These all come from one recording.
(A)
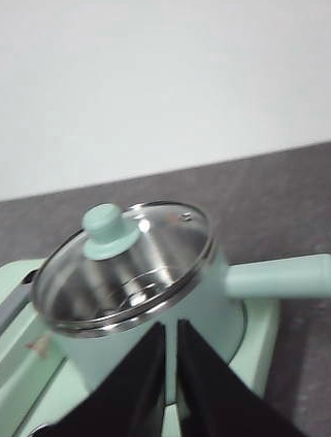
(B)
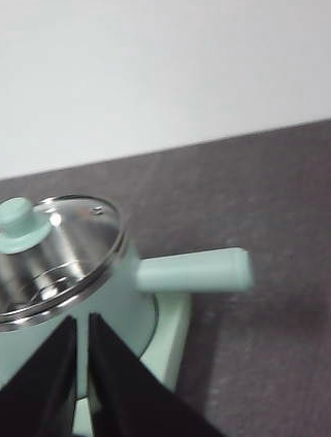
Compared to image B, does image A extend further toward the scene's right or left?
left
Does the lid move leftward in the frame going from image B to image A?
no
